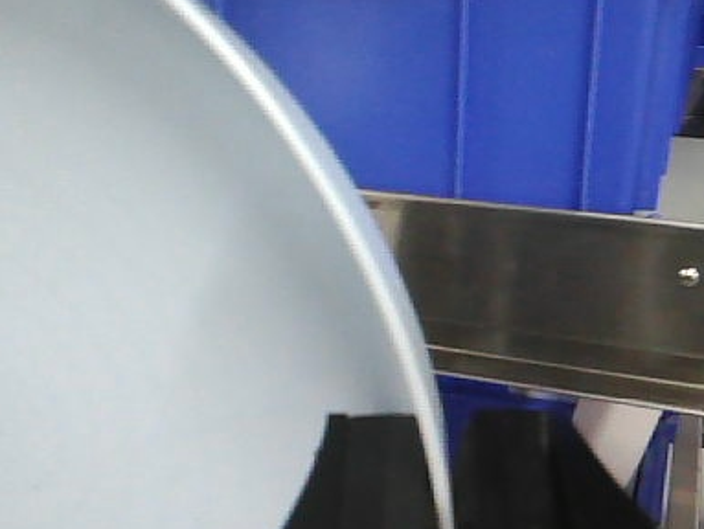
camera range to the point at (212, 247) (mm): 140
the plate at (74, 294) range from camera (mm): 153
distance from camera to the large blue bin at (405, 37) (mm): 441
